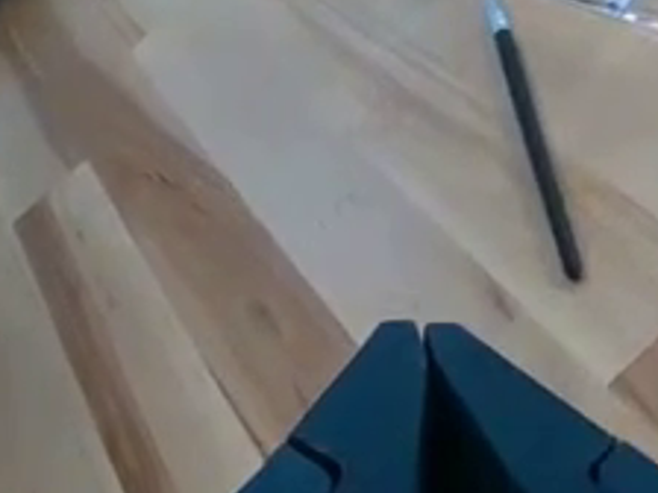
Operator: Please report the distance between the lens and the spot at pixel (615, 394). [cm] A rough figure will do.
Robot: 25 centimeters
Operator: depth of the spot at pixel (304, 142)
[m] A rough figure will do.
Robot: 0.36 meters
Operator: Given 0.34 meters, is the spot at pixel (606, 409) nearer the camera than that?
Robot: yes
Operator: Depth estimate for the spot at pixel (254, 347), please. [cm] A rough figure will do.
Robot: 32 centimeters
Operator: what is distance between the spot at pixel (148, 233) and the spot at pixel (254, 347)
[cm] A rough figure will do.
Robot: 8 centimeters
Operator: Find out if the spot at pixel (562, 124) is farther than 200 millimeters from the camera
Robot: yes
